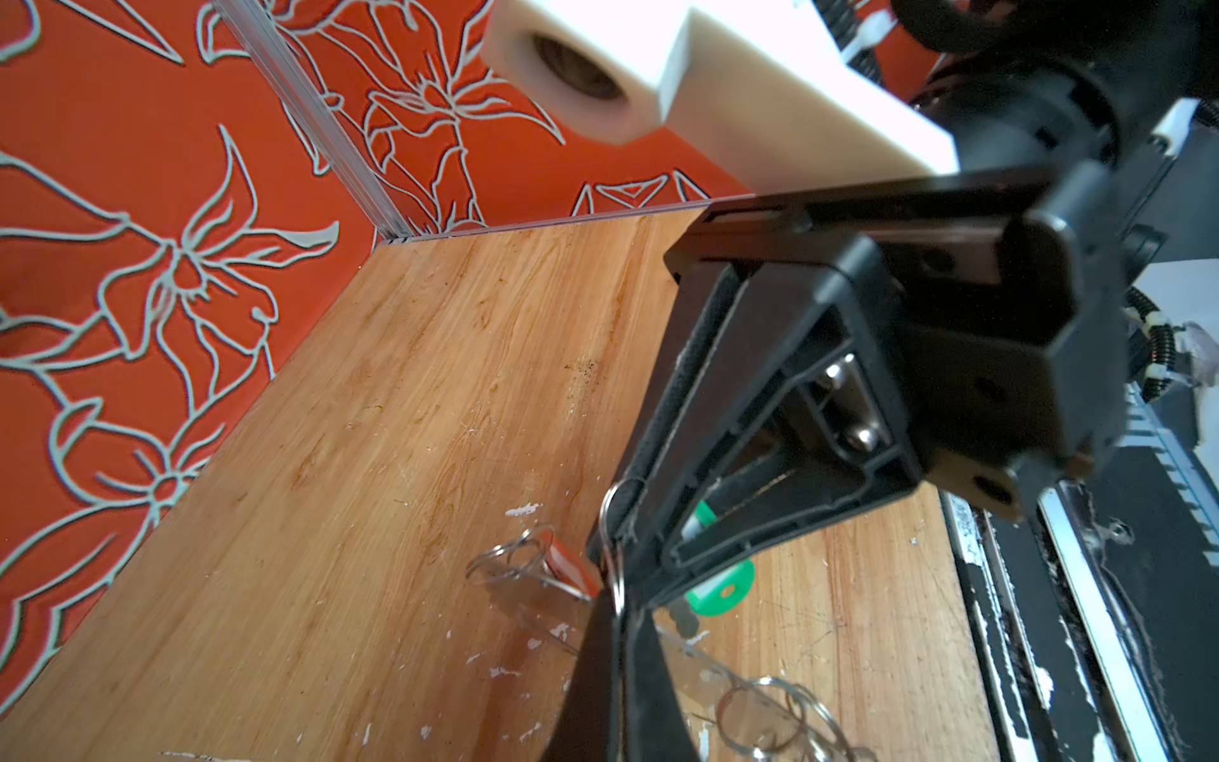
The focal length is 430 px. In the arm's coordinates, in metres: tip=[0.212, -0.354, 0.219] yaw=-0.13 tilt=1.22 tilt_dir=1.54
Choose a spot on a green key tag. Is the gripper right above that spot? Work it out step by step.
Green key tag: pixel (713, 599)
Going straight down, the gripper lands at: (715, 713)
Error right in the picture ≈ 0.019 m
Error up in the picture ≈ 0.010 m
Picture right, in the arm's axes = (cos(yaw), sin(yaw)) = (cos(-0.13), sin(-0.13)) = (0.992, -0.130)
Picture up, in the arm's axes = (-sin(yaw), cos(yaw)) = (0.130, 0.992)
Move = error right · picture right + error up · picture up = 0.019 · (0.992, -0.130) + 0.010 · (0.130, 0.992) = (0.020, 0.007) m
New position = tip + move = (0.212, -0.354) + (0.020, 0.007) = (0.232, -0.347) m
Length of the move = √(0.020² + 0.007²) = 0.021 m
Lined up (within 0.02 m)? 0.021 ≥ 0.02, so no
